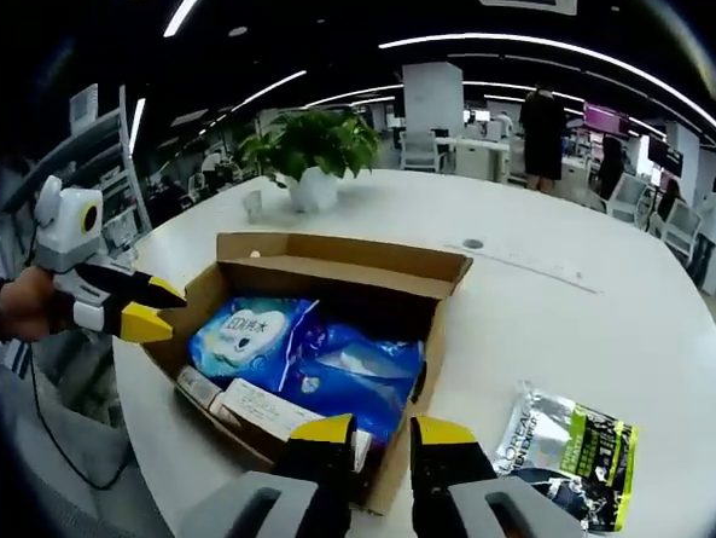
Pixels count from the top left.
So how far away from us is the spot at (x=465, y=183) in this picture (millimetres)? Tell me briefly.
Answer:
About 845 millimetres from the camera.
Is the spot at (x=484, y=113) less than 2000 millimetres away from where the picture was taken?
Answer:
no
Could you estimate how far the spot at (x=163, y=269) is from the camera (millimetres)? Tell me briefly.
Answer:
Roughly 572 millimetres.
If I'm looking through this camera, how far away is the spot at (x=208, y=247) (millimetres)? Tell me briefly.
Answer:
It's roughly 622 millimetres from the lens.
